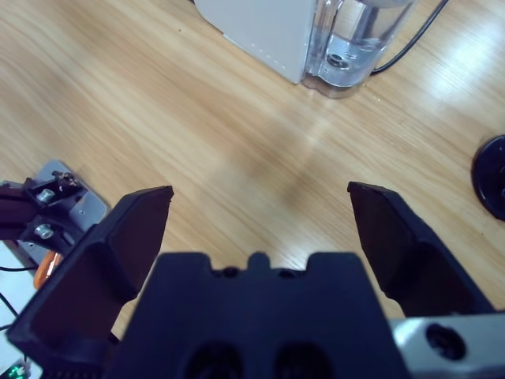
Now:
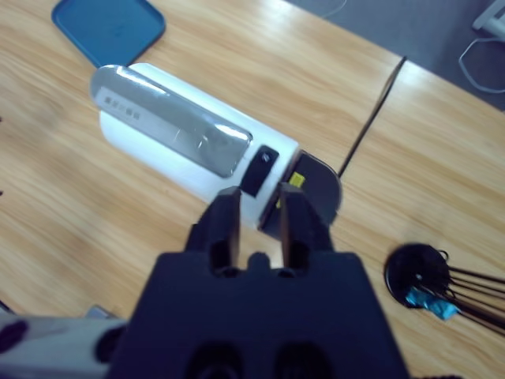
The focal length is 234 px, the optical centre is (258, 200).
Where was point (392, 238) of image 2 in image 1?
[487, 127]
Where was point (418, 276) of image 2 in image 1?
out of view
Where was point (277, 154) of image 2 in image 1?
out of view
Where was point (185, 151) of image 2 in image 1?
out of view
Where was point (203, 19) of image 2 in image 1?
out of view
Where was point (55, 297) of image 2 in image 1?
[11, 147]
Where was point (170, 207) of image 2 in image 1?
[182, 49]
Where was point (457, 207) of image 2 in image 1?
out of view
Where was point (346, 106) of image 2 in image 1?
out of view
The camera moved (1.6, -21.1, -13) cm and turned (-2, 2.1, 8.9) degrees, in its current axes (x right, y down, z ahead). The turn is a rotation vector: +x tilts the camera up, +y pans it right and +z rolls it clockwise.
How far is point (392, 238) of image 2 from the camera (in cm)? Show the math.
Same point in image 1: (487, 127)
Lens distortion: too large to triangulate
Depth by eye ~ 41.8 cm
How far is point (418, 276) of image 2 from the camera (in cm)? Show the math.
Same point in image 1: out of view, so can't triangulate
Depth by eye ~ 39.7 cm
